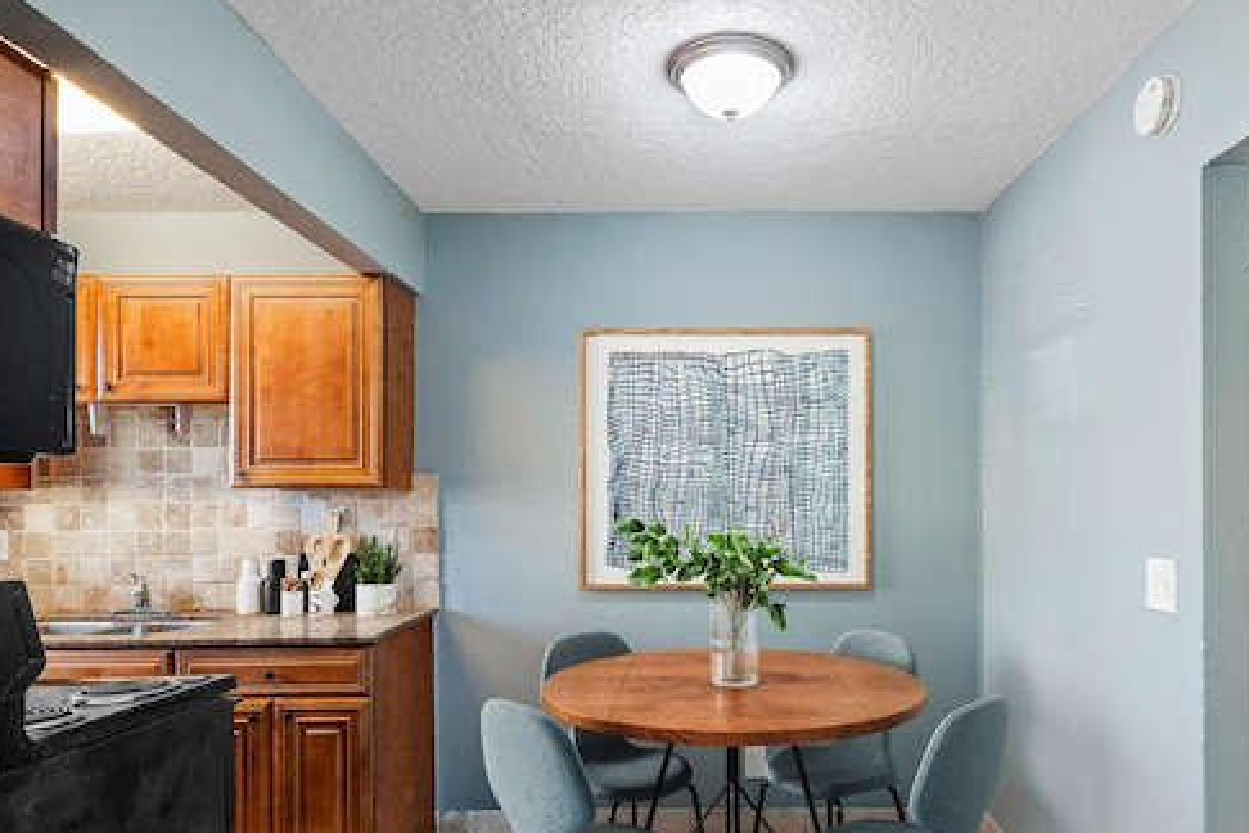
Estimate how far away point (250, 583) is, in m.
3.370
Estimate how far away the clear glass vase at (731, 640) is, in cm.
249.8
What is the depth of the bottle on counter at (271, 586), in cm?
342.4
